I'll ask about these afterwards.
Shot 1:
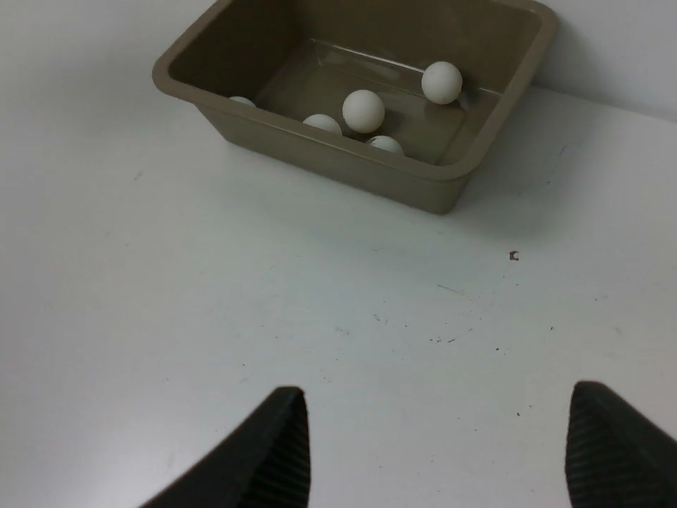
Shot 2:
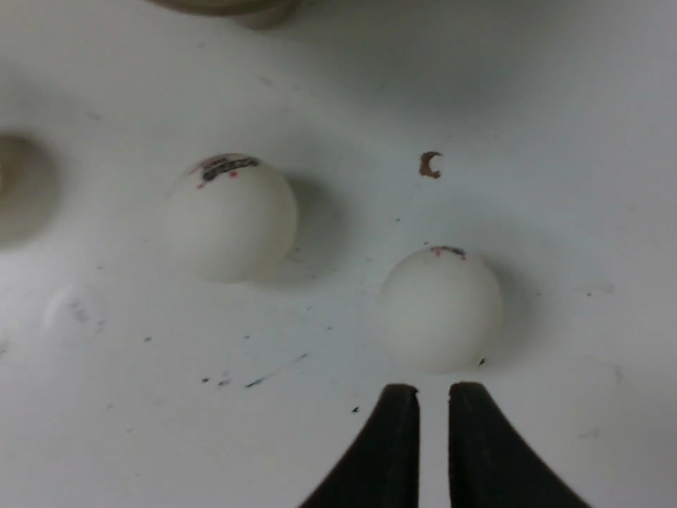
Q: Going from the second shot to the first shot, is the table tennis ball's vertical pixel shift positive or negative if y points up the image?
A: positive
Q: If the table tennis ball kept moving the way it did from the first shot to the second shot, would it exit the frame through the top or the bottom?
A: the bottom
